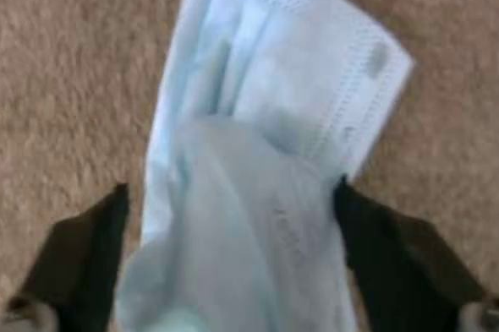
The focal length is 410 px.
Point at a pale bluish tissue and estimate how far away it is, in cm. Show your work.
Location: (265, 167)
Endpoints: (144, 184), (337, 225)
Apparent span = sqrt((337 - 144)^2 + (225 - 184)^2) = 197 px
True span: about 6.1 cm
Depth = focal length * true span / apparent span = 410 * 6.1 / 197 = 12.7 cm
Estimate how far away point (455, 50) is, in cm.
12.4
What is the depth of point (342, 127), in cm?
12.0
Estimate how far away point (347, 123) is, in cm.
12.0
